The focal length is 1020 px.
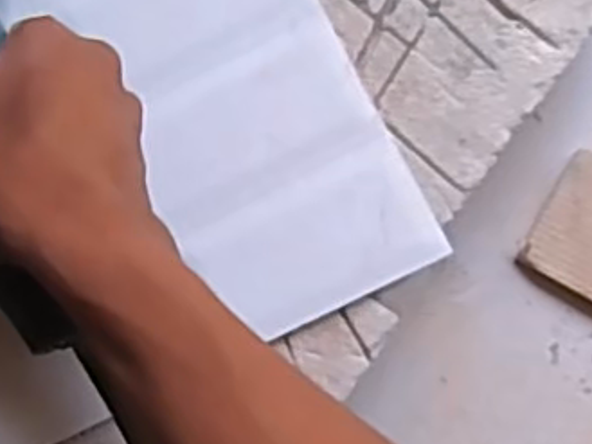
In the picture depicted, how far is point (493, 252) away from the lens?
0.56 meters

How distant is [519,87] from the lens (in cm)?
48.7

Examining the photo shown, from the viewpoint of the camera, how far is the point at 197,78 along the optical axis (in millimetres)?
469

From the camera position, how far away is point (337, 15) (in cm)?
48.2

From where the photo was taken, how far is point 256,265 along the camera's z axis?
1.544 feet

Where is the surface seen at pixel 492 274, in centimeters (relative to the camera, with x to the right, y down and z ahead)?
(9.5, 2.7, 55.8)

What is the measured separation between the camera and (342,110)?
0.47 metres

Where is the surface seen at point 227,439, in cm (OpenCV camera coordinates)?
(-2.1, 6.4, 30.4)

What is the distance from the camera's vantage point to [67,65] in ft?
1.22

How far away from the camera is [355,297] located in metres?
0.47

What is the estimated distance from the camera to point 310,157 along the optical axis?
0.47 meters

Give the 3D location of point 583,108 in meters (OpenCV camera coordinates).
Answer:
(0.138, -0.056, 0.561)
